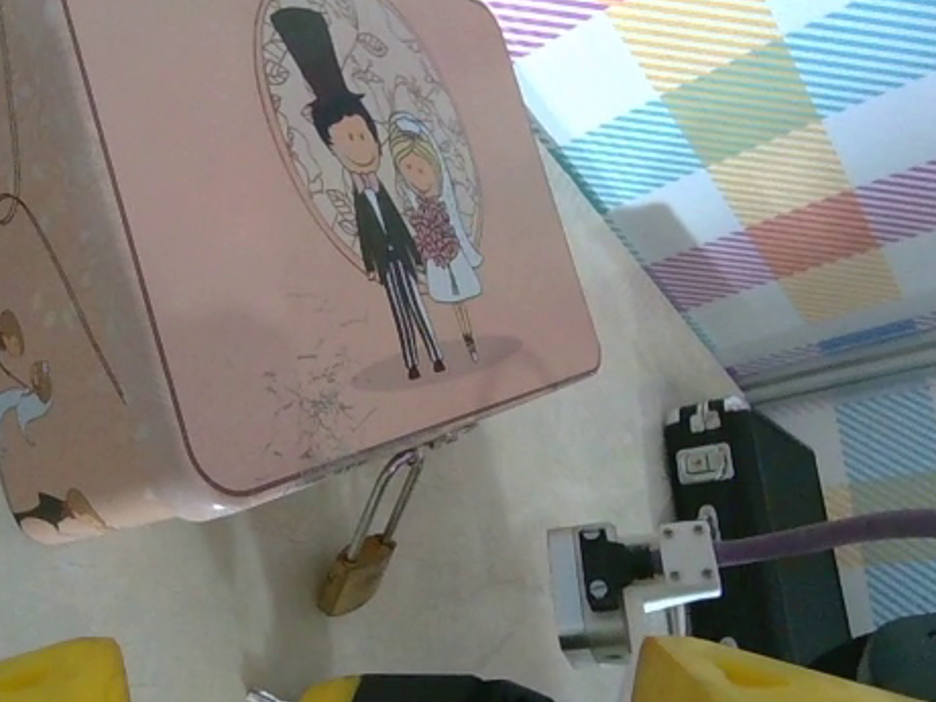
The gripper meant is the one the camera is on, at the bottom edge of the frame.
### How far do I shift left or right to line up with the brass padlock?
left: 0.006 m

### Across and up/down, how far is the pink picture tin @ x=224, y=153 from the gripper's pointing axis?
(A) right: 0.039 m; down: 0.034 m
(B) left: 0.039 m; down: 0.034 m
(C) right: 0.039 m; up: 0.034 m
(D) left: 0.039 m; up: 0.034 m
D

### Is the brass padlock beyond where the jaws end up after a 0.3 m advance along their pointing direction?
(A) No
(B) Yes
A

